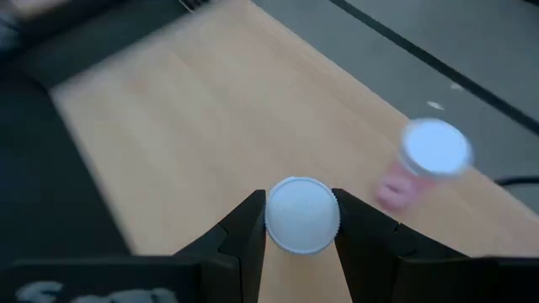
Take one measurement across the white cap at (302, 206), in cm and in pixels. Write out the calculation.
True size ~ 2.5 cm
Edge pixels: (302, 178), (302, 253)
Size in pixels = 253 - 178 = 75 px
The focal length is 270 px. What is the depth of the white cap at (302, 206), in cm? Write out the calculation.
Depth = focal length * true size / size in pixels = 270 * 2.5 / 75 = 9.0 cm
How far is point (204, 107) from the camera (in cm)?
21.3
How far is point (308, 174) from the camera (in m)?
0.179
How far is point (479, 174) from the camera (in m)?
0.170
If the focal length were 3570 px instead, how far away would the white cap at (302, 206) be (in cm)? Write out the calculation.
Depth = focal length * true size / size in pixels = 3570 * 2.5 / 75 = 119.0 cm
